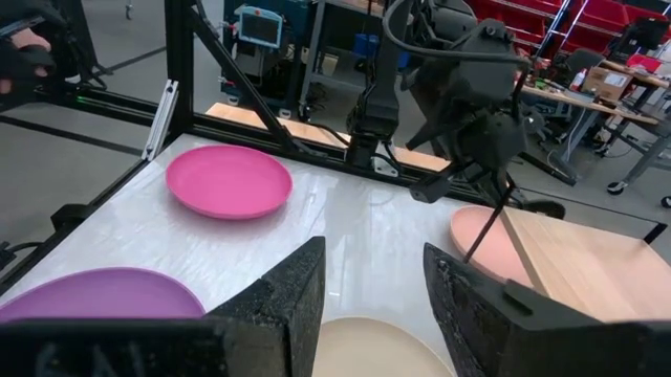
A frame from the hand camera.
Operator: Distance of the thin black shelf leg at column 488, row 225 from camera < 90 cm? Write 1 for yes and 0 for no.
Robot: 1
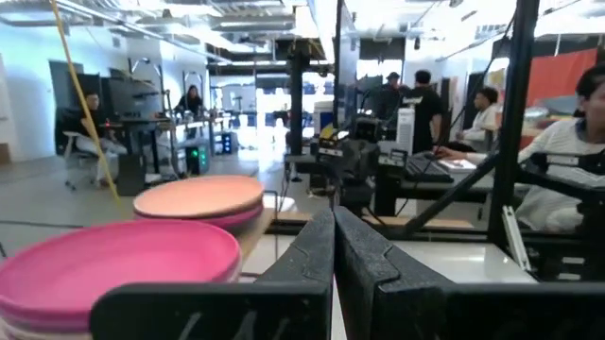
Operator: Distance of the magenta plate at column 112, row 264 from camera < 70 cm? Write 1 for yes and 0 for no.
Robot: 1
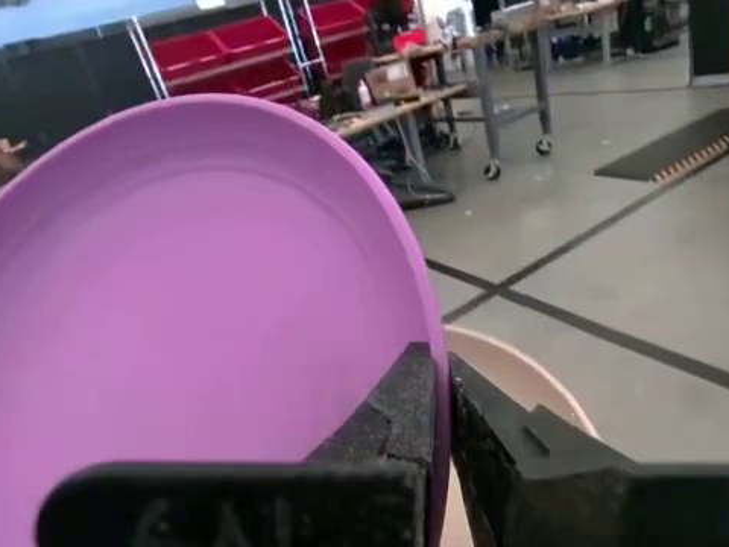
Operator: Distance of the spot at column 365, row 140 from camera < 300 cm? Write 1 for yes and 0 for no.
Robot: 0
